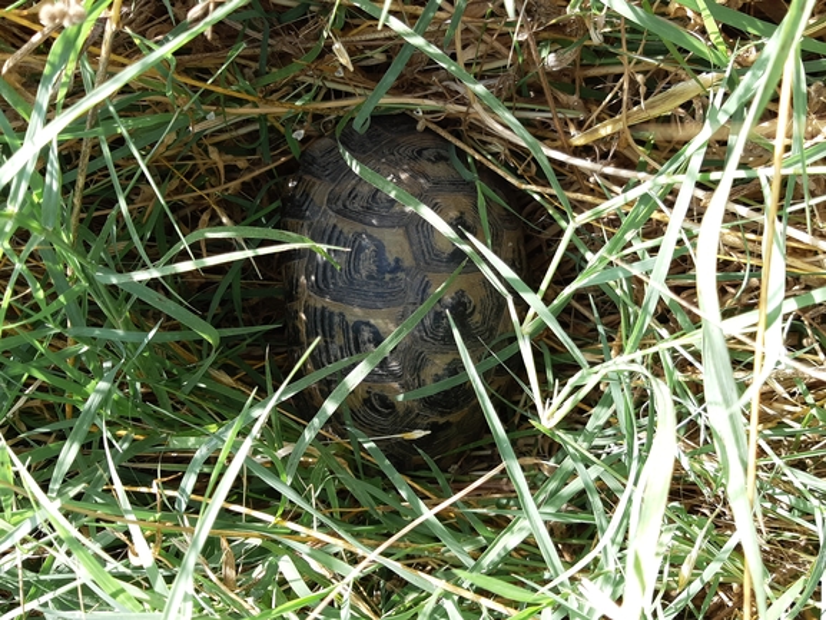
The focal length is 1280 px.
In camera coordinates, pixel (238,156) has a depth of 27.0 in.
In this photo, of the blade of grass over shell at (361,375) and pixel (348,236), the one closer to the camera is the blade of grass over shell at (361,375).
Relative to the camera, the tortoise shell at (395,282) sits at a depth of 25.7 in.
The z-distance from the camera to pixel (297,27) is 26.4 in.
